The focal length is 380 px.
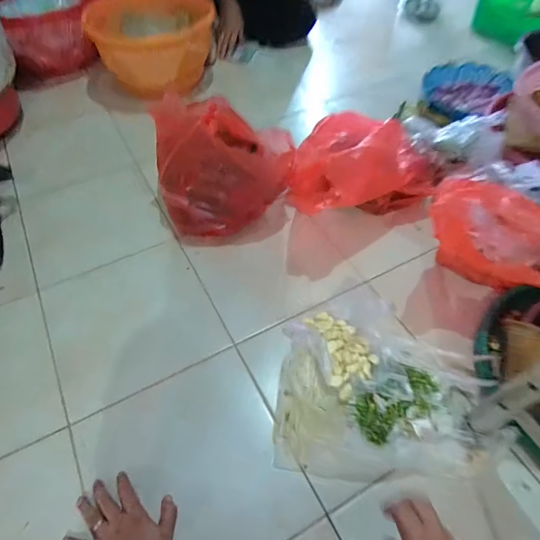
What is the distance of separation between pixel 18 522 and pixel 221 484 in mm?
289

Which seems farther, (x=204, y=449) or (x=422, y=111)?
(x=422, y=111)

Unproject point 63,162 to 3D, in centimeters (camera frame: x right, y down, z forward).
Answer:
(-57.1, -29.9, 104.8)

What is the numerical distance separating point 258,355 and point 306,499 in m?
0.243

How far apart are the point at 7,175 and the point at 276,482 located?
92.6 centimetres

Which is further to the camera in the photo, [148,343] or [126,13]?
[126,13]

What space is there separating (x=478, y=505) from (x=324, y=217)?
0.588 m

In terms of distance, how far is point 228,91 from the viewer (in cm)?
119.3

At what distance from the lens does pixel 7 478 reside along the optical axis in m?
0.569

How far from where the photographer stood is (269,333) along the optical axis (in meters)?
0.717

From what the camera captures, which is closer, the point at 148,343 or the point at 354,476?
the point at 354,476

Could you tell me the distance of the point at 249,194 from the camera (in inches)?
32.16

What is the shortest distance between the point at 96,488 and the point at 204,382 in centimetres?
21.7

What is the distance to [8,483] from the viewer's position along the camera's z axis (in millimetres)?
564

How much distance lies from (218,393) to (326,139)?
23.82 inches

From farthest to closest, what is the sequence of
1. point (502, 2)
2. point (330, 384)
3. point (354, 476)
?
point (502, 2), point (330, 384), point (354, 476)

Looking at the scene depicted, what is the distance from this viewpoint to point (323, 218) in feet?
2.901

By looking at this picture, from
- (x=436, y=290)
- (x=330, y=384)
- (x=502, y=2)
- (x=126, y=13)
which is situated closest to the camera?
(x=330, y=384)

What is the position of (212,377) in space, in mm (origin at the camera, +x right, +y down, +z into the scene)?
(-102, 190, 674)

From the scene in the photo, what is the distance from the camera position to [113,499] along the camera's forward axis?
1.761ft

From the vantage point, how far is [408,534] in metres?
0.360

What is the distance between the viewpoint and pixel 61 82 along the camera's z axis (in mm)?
1171

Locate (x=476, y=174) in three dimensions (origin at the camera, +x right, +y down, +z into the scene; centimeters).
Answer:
(43.2, -20.0, 82.0)
